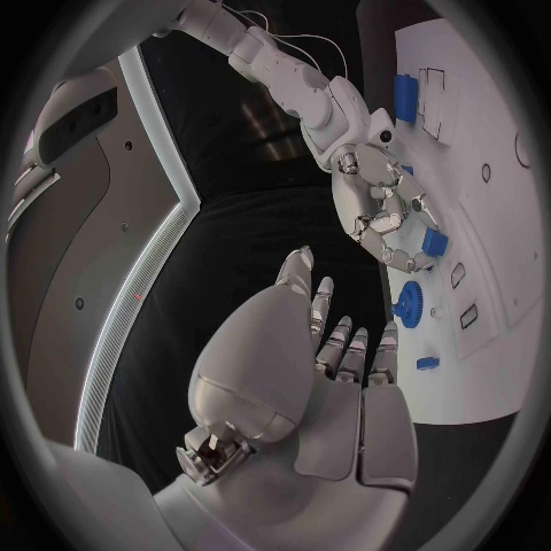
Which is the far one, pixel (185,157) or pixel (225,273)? Pixel (185,157)
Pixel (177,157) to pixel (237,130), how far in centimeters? About 67.3 centimetres
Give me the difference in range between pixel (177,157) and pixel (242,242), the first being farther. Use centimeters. About 27.3 centimetres
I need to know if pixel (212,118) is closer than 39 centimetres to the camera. No
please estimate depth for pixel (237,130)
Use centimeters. About 93.4 centimetres
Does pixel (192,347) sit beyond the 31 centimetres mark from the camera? Yes
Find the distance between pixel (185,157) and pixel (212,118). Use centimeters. About 50.2 centimetres
